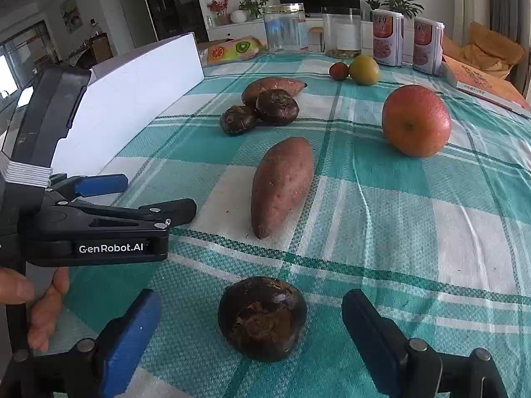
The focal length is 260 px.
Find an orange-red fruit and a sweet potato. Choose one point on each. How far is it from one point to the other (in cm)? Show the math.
Orange-red fruit: at (416, 120), depth ≈ 16.6 cm
Sweet potato: at (282, 186), depth ≈ 16.1 cm
Difference across the image ≈ 13.1 cm
Depth difference = 16.6 - 16.1 = 0.5 cm
Straight-line distance = sqrt(difference across the image^2 + depth difference^2) = sqrt(13.1^2 + 0.5^2) = 13.1 cm
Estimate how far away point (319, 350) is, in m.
0.12
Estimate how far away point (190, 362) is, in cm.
12.0
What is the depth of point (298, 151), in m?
0.17
